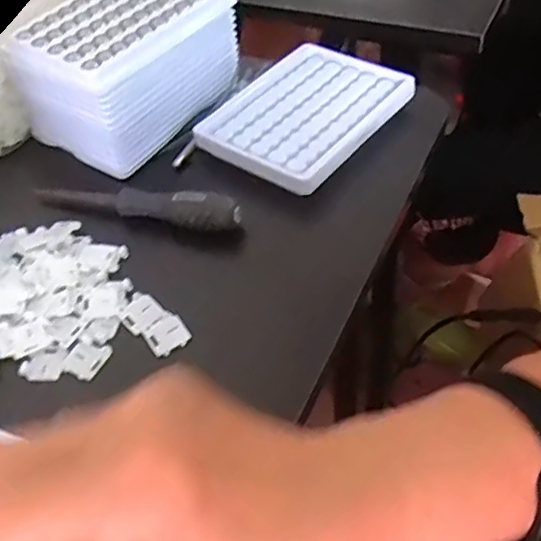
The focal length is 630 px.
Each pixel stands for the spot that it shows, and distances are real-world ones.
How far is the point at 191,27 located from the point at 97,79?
0.080 metres

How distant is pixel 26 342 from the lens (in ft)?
1.114

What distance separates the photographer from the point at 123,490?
161 millimetres

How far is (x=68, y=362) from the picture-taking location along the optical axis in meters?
0.333

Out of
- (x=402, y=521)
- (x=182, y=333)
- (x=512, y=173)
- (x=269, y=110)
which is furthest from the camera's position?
(x=512, y=173)

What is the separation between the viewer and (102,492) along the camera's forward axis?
0.532 feet

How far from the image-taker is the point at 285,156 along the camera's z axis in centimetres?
40.7

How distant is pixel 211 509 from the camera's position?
165mm

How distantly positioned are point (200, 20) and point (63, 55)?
9.5 centimetres

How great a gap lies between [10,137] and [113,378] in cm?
22.8

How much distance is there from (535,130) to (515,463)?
632 mm

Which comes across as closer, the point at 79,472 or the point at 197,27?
the point at 79,472

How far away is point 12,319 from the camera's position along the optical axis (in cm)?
34.8

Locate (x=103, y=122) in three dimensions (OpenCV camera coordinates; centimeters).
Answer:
(-10.5, -9.3, 40.0)

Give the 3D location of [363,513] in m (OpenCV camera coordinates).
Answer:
(0.028, 0.073, 0.191)

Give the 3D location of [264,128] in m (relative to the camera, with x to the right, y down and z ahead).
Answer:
(-0.004, -0.097, 0.430)

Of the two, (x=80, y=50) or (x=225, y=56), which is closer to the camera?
(x=80, y=50)

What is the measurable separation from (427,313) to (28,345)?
3.125 ft

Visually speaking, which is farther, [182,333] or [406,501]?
[182,333]

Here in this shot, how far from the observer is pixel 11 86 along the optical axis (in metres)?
0.440

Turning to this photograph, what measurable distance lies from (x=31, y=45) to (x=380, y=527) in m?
0.348

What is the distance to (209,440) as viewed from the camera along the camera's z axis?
18.2 cm

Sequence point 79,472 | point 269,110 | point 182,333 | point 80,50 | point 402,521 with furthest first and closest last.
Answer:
point 269,110 > point 80,50 > point 182,333 > point 402,521 > point 79,472
